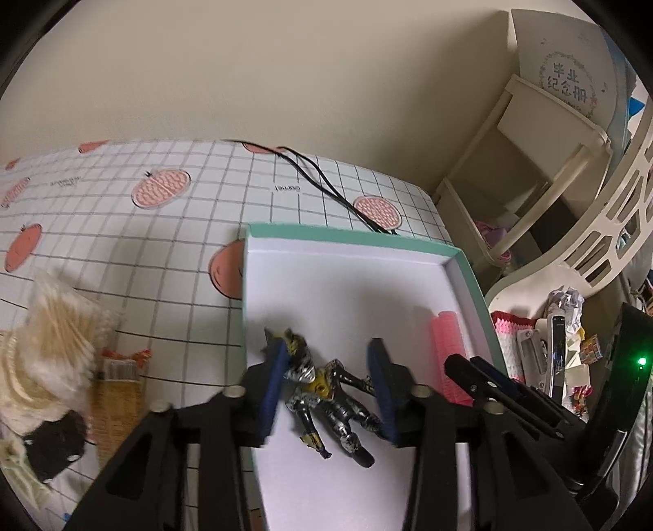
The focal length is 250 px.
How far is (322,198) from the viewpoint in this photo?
278mm

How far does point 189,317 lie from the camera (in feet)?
0.527

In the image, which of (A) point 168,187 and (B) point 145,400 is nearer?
(B) point 145,400

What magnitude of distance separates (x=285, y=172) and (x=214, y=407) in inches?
11.05

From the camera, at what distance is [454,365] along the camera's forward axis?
0.525 feet

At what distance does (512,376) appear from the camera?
0.242 m

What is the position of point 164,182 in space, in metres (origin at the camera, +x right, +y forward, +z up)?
(-0.176, 0.218, 0.107)

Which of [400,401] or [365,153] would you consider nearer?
[400,401]

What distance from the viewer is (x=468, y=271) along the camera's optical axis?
0.800 ft

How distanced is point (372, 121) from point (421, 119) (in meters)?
0.088

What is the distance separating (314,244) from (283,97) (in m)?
0.269

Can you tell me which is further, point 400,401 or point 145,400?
point 145,400

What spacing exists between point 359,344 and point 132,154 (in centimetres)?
35.7

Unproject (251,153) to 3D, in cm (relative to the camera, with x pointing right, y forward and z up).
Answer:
(-9.6, 28.6, 16.5)

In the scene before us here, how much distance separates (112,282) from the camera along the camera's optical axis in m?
0.149

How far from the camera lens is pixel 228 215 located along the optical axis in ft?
0.728

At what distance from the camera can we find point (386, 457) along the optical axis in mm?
145

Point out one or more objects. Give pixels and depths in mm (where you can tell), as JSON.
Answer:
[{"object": "pink ribbed hair roller", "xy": [446, 347], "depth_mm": 189}, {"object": "black cable", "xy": [338, 197]}]
